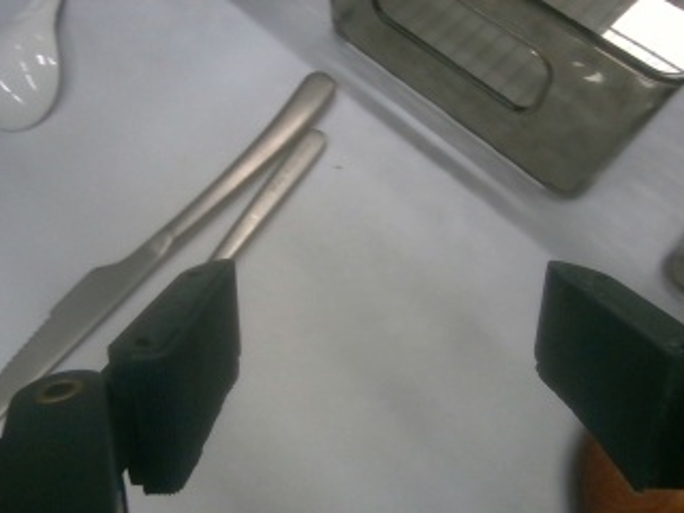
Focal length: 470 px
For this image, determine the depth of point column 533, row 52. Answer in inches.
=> About 6.0 in
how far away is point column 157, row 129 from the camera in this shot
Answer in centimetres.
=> About 22.6 cm
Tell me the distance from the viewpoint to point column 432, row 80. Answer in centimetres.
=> About 20.7 cm
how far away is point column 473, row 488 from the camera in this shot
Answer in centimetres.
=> About 16.5 cm
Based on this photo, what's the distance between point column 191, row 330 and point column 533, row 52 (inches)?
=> About 5.6 in
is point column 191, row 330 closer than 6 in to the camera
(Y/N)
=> Y
